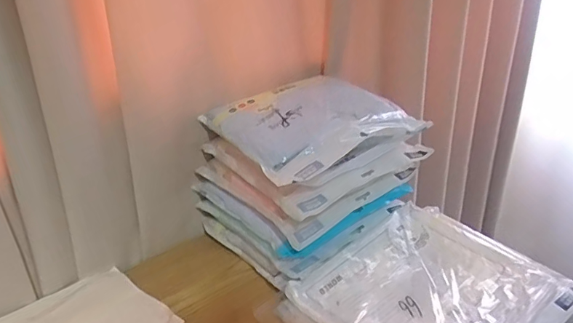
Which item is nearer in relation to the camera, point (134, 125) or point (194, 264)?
point (134, 125)

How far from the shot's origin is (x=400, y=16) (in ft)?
2.744

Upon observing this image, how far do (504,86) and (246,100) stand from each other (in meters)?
0.682

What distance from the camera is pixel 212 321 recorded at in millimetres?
631

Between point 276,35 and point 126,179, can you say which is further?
point 276,35

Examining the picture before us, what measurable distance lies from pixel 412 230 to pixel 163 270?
41.6 centimetres

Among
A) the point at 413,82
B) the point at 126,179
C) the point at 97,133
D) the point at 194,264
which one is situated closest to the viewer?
the point at 97,133

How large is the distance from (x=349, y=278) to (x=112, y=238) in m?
0.378

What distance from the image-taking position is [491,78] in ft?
3.353

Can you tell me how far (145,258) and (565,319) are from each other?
63.9cm

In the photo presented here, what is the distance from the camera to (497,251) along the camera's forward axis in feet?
2.187

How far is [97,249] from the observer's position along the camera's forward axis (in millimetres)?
702

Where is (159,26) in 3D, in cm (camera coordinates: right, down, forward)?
(-18.0, -19.1, 63.2)

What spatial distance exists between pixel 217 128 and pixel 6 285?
373mm

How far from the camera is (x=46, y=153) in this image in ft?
1.921

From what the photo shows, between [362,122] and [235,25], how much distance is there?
0.868ft

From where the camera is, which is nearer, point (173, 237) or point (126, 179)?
point (126, 179)

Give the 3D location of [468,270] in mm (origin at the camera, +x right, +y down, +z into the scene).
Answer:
(263, 158, 646)

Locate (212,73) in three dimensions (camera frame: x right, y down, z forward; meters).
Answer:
(-0.120, -0.143, 0.723)

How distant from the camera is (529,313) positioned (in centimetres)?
57.6

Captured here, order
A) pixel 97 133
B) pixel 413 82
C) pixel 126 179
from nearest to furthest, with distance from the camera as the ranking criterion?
1. pixel 97 133
2. pixel 126 179
3. pixel 413 82

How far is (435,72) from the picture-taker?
931mm

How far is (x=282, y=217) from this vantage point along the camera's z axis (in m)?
0.635
